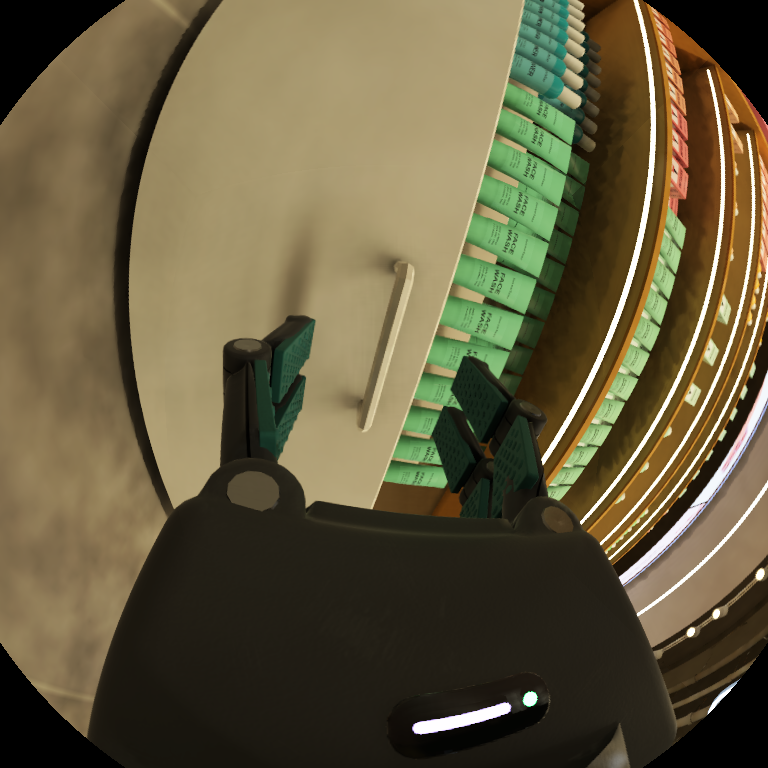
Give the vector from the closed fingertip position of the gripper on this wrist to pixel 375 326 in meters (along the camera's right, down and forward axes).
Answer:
(-0.004, -0.046, 0.067)

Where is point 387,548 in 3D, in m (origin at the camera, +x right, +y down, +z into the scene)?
(0.000, 0.021, 0.032)

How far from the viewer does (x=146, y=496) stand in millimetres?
300

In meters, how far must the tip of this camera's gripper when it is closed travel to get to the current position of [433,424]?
0.368

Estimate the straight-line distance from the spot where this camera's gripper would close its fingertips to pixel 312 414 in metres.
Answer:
0.117

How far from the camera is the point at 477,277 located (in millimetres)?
367

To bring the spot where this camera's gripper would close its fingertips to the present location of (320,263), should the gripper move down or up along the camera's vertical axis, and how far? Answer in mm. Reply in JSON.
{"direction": "up", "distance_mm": 87}

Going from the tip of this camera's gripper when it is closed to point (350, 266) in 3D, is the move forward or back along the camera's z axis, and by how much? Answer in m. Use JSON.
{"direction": "forward", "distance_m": 0.047}

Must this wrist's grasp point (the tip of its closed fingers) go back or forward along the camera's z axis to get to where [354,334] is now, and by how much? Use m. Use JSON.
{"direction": "forward", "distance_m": 0.070}

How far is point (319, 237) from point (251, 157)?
3.32 inches

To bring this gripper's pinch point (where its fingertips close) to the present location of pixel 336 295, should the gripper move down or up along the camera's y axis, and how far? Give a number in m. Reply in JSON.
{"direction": "up", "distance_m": 0.067}

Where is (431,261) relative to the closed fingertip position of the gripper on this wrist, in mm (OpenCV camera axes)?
(34, -89, 47)

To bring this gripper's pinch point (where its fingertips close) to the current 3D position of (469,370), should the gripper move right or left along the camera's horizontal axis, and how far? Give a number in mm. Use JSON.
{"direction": "right", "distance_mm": 41}

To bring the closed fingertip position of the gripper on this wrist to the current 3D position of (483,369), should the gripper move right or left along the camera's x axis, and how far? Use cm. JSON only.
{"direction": "right", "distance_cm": 4.7}

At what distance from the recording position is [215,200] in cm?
14.6

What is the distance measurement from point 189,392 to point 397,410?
19.2cm

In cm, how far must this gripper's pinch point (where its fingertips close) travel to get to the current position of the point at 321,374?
9.6

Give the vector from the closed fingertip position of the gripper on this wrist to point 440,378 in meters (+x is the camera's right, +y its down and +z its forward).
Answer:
(0.095, -0.014, 0.323)

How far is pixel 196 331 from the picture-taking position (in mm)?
190

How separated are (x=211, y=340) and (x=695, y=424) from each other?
1.367 m
